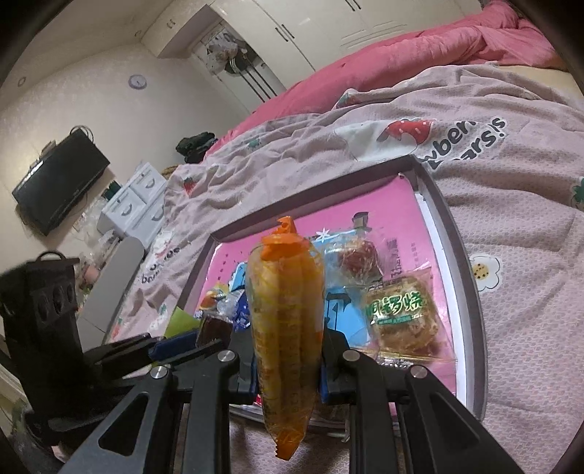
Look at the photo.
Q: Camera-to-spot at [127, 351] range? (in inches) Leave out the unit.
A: 5.3
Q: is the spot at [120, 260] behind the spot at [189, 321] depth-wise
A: Yes
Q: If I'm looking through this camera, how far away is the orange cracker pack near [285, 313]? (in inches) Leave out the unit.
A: 2.5
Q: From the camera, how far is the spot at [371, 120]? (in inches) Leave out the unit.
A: 11.8
